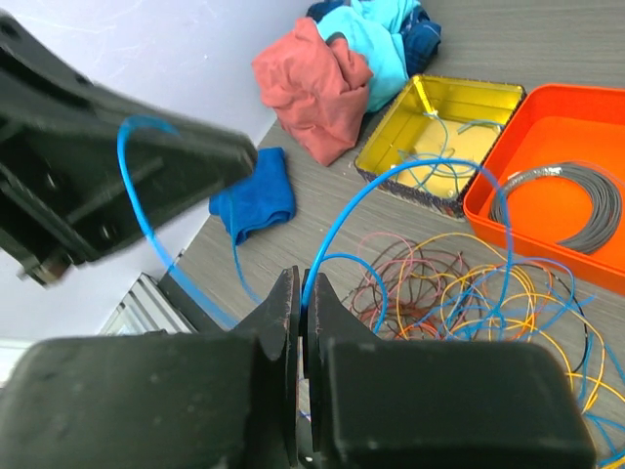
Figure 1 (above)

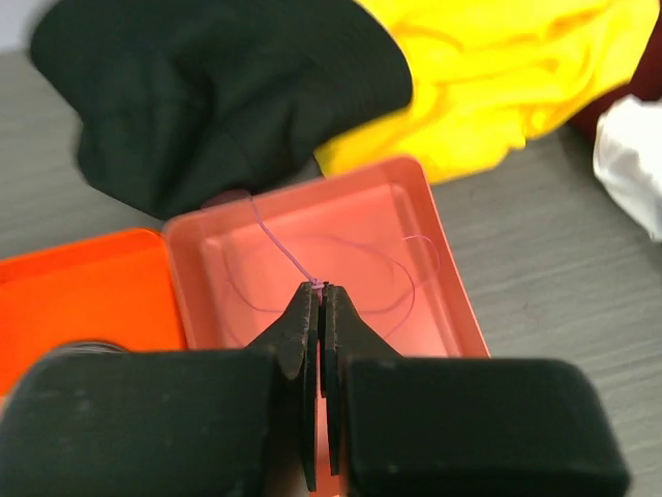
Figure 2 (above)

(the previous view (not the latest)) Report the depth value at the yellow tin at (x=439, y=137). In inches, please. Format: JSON {"value_in": 21.8}
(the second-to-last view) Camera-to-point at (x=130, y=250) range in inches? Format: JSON {"value_in": 30.0}
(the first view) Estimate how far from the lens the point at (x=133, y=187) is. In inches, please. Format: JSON {"value_in": 6.4}
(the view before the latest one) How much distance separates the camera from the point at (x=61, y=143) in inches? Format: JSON {"value_in": 5.9}
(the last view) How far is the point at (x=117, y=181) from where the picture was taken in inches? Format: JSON {"value_in": 11.3}
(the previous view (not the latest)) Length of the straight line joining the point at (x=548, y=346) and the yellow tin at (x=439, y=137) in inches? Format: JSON {"value_in": 12.4}
